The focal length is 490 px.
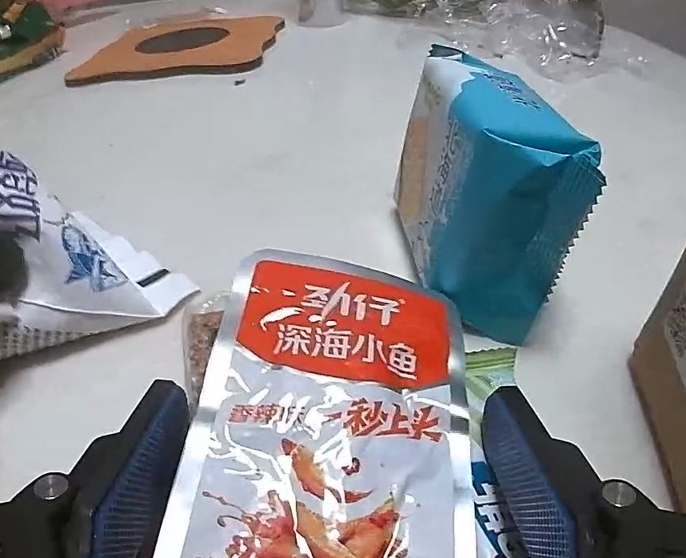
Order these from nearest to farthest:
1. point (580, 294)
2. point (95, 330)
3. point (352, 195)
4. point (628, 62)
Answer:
point (95, 330) → point (580, 294) → point (352, 195) → point (628, 62)

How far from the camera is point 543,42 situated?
406mm

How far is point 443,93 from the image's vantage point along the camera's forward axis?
153 mm

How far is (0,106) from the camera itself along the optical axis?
0.353 meters

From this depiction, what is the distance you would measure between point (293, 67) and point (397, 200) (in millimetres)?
225

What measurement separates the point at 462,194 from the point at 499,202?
1.3 centimetres

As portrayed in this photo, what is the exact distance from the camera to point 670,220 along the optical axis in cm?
22.3

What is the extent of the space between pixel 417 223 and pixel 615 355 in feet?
0.293

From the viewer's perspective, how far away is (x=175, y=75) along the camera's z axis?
368mm

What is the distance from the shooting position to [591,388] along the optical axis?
0.487 ft

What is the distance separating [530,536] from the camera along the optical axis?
83 mm

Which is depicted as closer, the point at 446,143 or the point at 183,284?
the point at 446,143

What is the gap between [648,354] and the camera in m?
0.139

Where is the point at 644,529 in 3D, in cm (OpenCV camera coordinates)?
(5.1, 4.3, 6.4)

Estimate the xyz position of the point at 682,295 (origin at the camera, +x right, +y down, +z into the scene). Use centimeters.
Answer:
(10.0, 0.5, 11.9)

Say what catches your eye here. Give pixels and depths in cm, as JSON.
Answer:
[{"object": "cracker pack", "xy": [491, 199], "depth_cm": 13.3}, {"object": "green-and-white packet", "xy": [499, 519], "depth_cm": 10.3}, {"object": "white bag", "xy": [13, 223], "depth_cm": 13.1}, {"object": "silver fish snack packet", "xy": [323, 487], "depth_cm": 10.3}]

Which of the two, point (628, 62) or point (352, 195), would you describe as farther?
point (628, 62)

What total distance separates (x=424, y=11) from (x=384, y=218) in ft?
1.140
